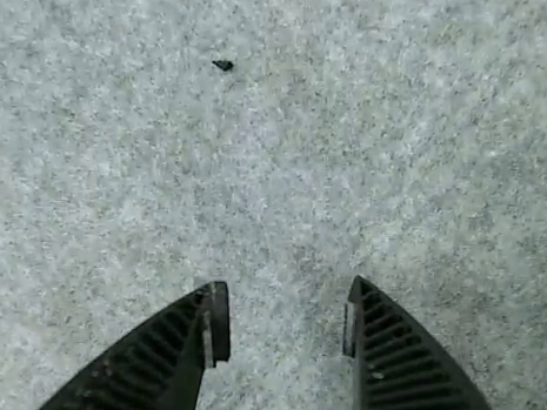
Check whether the distance from the camera to pixel 98,343 is below 310 millimeters. Return JSON.
=> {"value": true}
So how far is pixel 434,247 from pixel 394,160? (Unit: millimeters) Roughly is fine. Return JSON.
=> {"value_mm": 29}
What's the distance from my viewpoint to pixel 434,247? (Unit: millimeters) Roughly is fine. Return JSON.
=> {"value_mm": 166}
Could you estimate how far pixel 394,160 is from the camera? (Unit: millimeters) Roughly is fine. Return JSON.
=> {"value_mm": 166}
Quick one: depth of pixel 197,14? (Unit: millimeters) Roughly is fine. Return JSON.
=> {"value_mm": 168}
What's the depth to pixel 57,65? (Unit: millimeters) Roughly is fine. Return JSON.
=> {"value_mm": 171}
Pixel 339,382 — depth? (Unit: millimeters) Roughly is fine. Return JSON.
=> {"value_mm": 168}
